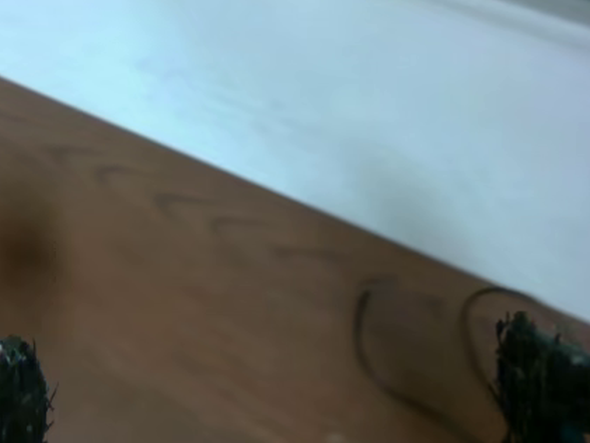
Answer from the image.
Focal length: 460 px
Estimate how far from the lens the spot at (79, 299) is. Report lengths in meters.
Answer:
Approximately 0.571 m
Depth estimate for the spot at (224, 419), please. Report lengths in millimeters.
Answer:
Approximately 519 mm
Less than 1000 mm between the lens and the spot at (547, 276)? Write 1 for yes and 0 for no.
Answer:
1
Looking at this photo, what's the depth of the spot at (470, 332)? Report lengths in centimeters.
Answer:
Approximately 64.6 cm
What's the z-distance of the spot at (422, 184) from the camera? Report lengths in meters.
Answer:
Approximately 0.623 m
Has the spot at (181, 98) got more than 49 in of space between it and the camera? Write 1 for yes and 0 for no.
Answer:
0
